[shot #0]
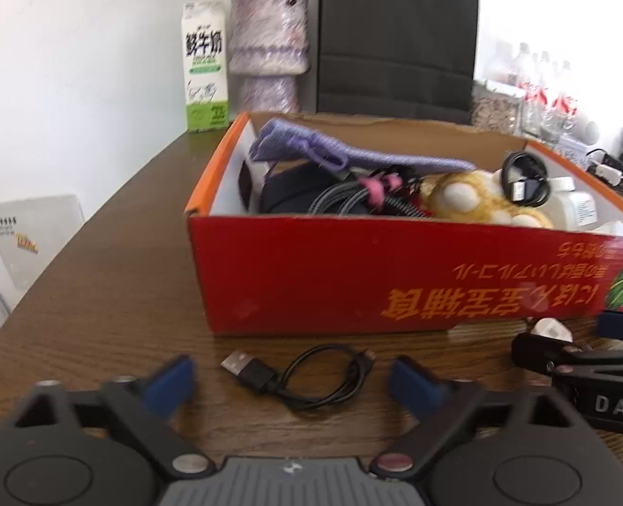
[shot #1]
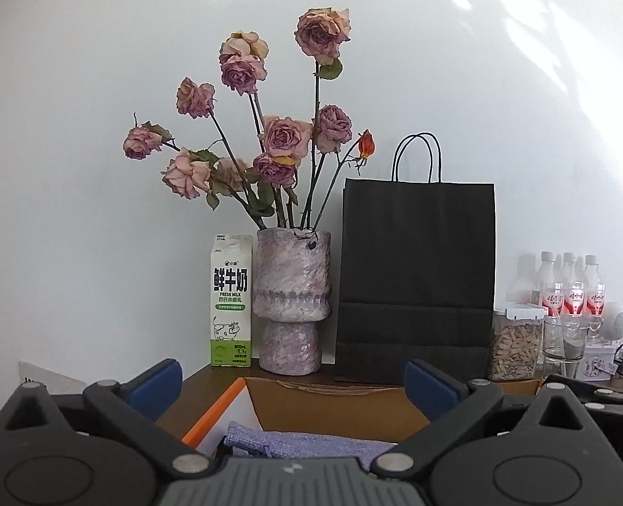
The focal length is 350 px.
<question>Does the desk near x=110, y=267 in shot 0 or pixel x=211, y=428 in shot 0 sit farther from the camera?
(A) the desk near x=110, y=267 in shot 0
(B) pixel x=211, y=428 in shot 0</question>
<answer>(A)</answer>
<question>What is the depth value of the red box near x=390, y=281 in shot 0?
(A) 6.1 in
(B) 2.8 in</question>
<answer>(A)</answer>
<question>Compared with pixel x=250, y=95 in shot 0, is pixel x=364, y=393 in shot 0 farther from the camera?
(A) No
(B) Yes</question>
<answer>(A)</answer>
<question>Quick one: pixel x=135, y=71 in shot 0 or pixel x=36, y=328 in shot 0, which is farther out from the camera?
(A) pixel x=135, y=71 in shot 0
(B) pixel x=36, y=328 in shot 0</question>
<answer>(A)</answer>
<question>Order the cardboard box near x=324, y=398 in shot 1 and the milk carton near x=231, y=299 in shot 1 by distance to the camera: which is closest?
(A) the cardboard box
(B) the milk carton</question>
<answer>(A)</answer>
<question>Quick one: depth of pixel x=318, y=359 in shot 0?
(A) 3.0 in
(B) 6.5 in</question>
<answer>(B)</answer>
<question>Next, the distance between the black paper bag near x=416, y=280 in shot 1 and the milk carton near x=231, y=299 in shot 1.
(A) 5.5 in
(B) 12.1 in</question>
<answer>(B)</answer>
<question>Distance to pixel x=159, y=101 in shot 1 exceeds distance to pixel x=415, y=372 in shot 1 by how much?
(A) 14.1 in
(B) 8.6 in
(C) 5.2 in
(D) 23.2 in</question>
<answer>(D)</answer>
